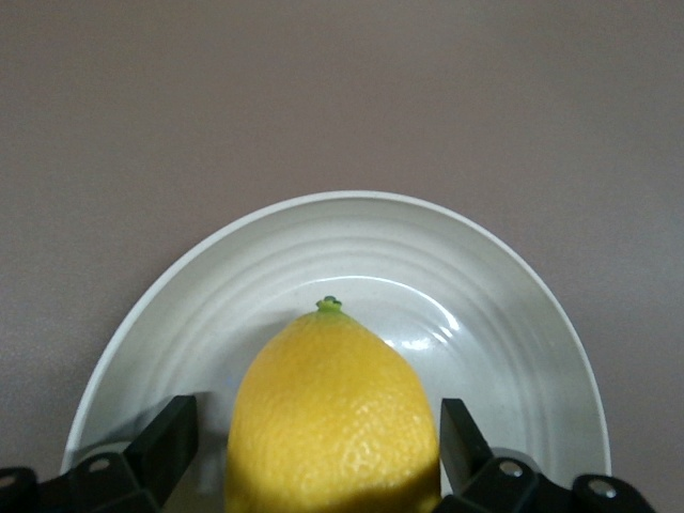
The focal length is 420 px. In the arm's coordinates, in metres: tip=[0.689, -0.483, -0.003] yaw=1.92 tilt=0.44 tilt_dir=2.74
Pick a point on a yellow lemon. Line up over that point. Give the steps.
Yellow lemon: pixel (333, 417)
Spot straight below the gripper: (319, 417)
Gap right in the picture ≈ -0.012 m, after correcting for the viewing angle (in raw pixels, the point is right of the landing spot)
Gap up in the picture ≈ 0.010 m
Picture right, in the arm's axes = (cos(yaw), sin(yaw)) = (cos(1.92), sin(1.92)) = (-0.342, 0.940)
Picture up, in the arm's axes = (-sin(yaw), cos(yaw)) = (-0.940, -0.342)
Move = gap right * picture right + gap up * picture up = -0.012 * (-0.342, 0.940) + 0.010 * (-0.940, -0.342) = (-0.005, -0.015) m
Target = tip + move = (0.689, -0.483) + (-0.005, -0.015) = (0.684, -0.498) m
Length of the move = sqrt((-0.005)^2 + (-0.015)^2) = 0.016 m
Already lined up (within 0.02 m)? 0.016 < 0.02, so yes
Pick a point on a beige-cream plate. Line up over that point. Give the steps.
Beige-cream plate: pixel (353, 214)
Spot straight below the gripper: (319, 417)
Gap right in the picture ≈ 0.008 m
Gap up in the picture ≈ 0.078 m
Picture right, in the arm's axes = (cos(yaw), sin(yaw)) = (cos(1.92), sin(1.92)) = (-0.342, 0.940)
Picture up, in the arm's axes = (-sin(yaw), cos(yaw)) = (-0.940, -0.342)
Move = gap right * picture right + gap up * picture up = 0.008 * (-0.342, 0.940) + 0.078 * (-0.940, -0.342) = (-0.076, -0.019) m
Target = tip + move = (0.689, -0.483) + (-0.076, -0.019) = (0.613, -0.502) m
Length of the move = sqrt((-0.076)^2 + (-0.019)^2) = 0.078 m
Already lined up (within 0.02 m)? 0.078 >= 0.02, so no
